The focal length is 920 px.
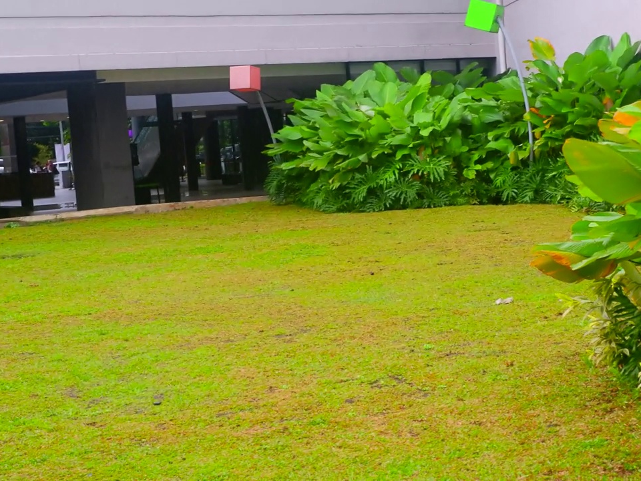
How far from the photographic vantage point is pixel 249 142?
21.4 meters

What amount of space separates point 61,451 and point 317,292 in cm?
347

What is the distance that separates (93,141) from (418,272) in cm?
1187

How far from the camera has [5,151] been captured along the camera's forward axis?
1923 cm

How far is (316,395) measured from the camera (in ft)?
13.6

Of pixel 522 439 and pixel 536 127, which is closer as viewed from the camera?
pixel 522 439

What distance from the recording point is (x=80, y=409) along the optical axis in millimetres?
4157

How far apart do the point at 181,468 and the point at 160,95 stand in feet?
56.5

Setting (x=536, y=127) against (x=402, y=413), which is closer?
(x=402, y=413)

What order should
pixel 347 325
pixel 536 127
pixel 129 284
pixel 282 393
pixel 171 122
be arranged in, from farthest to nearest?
pixel 171 122, pixel 536 127, pixel 129 284, pixel 347 325, pixel 282 393

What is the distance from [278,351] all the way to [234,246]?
5196mm

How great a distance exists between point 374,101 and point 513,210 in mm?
3713

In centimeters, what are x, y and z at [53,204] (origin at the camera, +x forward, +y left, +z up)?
(2178, 631, 84)

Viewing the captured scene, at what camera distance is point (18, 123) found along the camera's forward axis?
63.0 feet

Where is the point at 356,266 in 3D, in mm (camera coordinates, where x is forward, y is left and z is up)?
(8077, -313, -231)

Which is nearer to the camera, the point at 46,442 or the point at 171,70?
the point at 46,442

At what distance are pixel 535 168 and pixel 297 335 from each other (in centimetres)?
850

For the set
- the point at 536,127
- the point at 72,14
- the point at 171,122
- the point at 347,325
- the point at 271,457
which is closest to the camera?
the point at 271,457

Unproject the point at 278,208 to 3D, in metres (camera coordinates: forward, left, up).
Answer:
(15.08, 0.69, 0.53)

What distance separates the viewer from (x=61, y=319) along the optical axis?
6422mm

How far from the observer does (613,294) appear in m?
3.71

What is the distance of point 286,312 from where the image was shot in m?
6.18

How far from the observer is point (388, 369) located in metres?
4.51
